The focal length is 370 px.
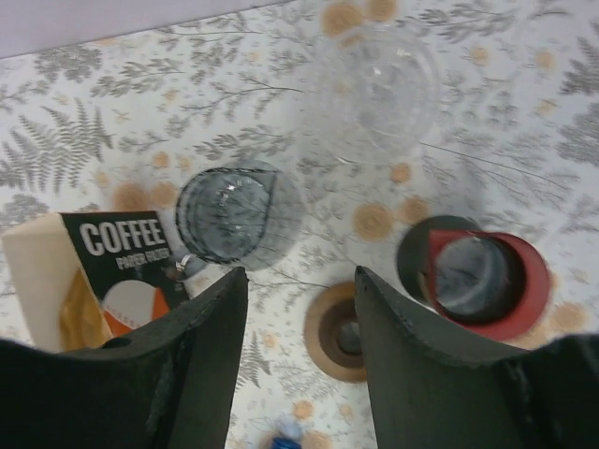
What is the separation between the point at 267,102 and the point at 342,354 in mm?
263

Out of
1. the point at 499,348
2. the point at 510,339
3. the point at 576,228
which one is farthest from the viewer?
the point at 576,228

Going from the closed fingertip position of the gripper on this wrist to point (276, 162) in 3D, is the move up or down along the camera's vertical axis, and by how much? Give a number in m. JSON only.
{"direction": "up", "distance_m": 0.087}

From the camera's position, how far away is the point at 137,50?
39.1 cm

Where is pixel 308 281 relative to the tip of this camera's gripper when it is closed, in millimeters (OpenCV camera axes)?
(7, 35, 228)

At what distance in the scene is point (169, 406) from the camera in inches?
2.61

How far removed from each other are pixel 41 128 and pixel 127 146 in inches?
4.25

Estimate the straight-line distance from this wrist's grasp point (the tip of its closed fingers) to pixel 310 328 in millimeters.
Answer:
234

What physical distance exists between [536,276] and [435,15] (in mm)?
264

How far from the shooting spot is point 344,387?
0.377 m

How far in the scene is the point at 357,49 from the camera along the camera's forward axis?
361mm

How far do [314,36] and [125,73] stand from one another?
20.7 centimetres

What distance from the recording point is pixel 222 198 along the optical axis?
384 millimetres

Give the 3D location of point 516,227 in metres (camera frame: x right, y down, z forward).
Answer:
(0.204, -0.001, 0.348)

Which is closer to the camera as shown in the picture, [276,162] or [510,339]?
[510,339]

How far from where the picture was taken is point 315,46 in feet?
1.201

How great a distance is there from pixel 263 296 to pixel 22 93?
0.358 metres

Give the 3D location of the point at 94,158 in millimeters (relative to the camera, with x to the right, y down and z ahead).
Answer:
(-231, -78, 403)

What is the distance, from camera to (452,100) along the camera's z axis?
0.351 meters

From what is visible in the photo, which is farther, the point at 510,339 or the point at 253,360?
the point at 253,360

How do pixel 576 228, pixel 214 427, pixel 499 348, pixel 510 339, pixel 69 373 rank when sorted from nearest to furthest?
pixel 69 373
pixel 499 348
pixel 214 427
pixel 510 339
pixel 576 228

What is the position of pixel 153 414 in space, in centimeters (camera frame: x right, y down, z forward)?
(-2.5, 3.1, 6.0)

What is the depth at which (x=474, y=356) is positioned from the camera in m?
0.062

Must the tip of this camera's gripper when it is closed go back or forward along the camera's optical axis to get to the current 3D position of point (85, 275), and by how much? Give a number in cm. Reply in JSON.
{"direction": "forward", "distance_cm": 12.1}

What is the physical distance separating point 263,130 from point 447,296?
0.814 ft

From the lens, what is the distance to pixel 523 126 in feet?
1.126

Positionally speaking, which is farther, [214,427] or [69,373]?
[214,427]
